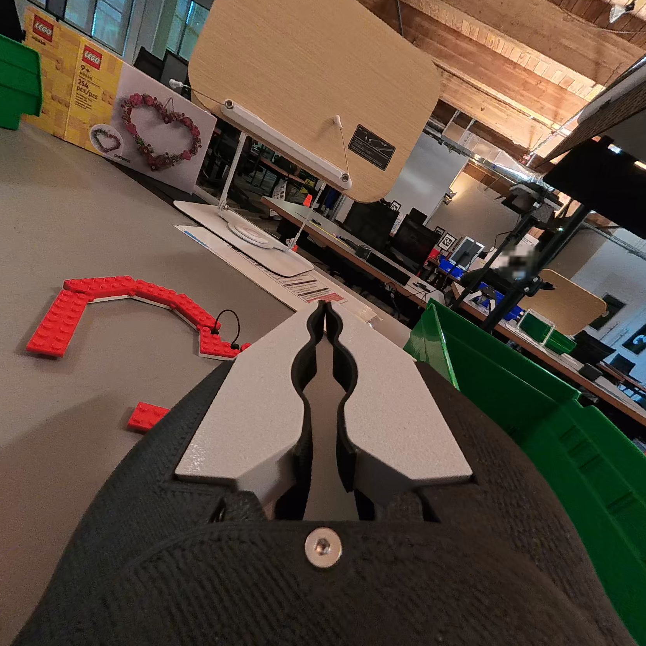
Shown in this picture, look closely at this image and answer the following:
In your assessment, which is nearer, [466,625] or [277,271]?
[466,625]

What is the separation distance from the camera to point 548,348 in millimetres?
1761

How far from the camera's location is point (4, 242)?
241mm

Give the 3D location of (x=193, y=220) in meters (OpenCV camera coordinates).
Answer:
(-0.202, -0.159, 0.496)

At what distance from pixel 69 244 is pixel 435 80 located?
1.808ft

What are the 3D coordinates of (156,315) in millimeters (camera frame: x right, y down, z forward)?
(-137, -5, 259)

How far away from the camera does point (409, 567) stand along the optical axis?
1.83 inches

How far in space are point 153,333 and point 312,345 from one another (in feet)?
0.61

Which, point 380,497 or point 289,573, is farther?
point 380,497

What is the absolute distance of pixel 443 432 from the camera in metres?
0.07

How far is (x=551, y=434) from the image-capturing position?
35.7 centimetres

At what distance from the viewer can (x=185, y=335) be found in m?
0.26

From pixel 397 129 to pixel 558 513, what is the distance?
0.57 m

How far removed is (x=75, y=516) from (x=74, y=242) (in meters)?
0.25

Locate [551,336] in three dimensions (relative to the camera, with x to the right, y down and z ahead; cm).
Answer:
(126.6, 8.1, 172.4)

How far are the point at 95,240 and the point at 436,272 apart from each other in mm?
4107

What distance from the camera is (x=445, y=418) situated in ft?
0.25

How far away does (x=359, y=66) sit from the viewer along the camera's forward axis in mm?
482

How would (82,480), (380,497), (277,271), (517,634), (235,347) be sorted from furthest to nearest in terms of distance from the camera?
1. (277,271)
2. (235,347)
3. (82,480)
4. (380,497)
5. (517,634)

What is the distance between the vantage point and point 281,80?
0.47 meters

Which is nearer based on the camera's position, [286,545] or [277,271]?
[286,545]

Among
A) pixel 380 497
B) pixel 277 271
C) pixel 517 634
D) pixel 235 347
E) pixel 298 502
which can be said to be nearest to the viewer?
pixel 517 634

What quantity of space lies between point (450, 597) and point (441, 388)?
0.161 ft
